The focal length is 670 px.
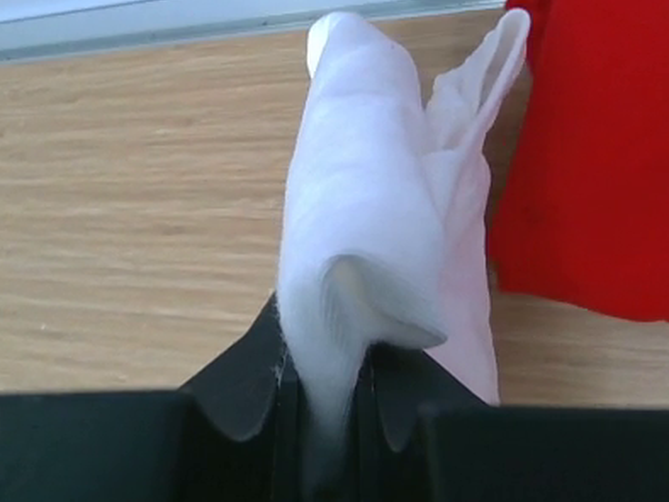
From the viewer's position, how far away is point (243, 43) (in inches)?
15.76

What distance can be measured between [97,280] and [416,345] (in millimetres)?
378

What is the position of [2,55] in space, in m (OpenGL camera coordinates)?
(-0.251, 0.148, -0.496)

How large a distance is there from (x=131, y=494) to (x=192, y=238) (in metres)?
0.386

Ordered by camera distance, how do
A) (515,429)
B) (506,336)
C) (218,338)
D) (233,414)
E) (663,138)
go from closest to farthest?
(515,429) → (233,414) → (663,138) → (506,336) → (218,338)

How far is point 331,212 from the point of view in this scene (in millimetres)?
111

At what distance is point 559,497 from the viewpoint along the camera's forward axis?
0.105ft

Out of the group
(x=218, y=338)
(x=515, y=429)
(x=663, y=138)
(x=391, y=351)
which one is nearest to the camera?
(x=515, y=429)

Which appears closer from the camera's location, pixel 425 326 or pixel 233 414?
pixel 233 414

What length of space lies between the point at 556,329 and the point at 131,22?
0.332 metres

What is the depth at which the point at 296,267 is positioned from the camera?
0.107 metres

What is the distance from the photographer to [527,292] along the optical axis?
12.29 inches

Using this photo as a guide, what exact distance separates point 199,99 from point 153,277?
0.116 m

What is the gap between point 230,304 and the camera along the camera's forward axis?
0.402m

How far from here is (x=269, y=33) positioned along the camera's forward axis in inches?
15.61

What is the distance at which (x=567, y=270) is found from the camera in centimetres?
29.5

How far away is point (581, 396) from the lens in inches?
12.68

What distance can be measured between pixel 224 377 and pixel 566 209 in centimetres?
24.0

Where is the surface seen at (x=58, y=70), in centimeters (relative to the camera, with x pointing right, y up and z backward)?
(-19.3, 12.7, -46.0)

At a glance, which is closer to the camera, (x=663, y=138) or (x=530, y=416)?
(x=530, y=416)

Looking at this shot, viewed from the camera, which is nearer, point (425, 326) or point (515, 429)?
point (515, 429)

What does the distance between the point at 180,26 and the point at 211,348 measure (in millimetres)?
207

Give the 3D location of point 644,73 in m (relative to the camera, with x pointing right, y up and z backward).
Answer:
(0.135, 0.077, -0.282)
